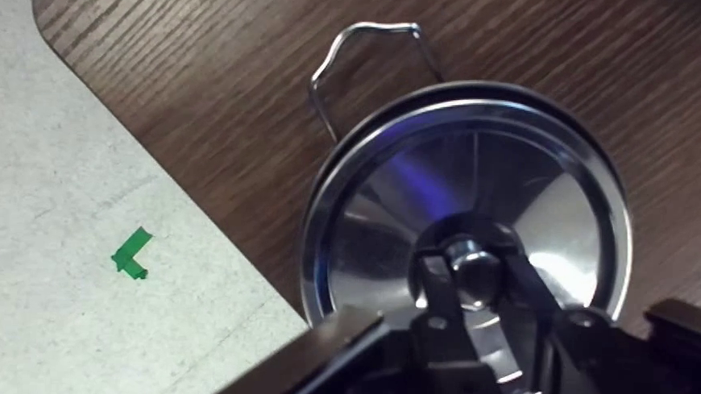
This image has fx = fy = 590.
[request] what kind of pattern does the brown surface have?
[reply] dark wood grain streaks
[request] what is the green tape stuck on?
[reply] the green tape is on the pale, speckled surface next to the brown wooden one.
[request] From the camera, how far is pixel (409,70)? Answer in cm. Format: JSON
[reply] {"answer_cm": 19.2}
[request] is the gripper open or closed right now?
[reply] looks closed around the lid's knob
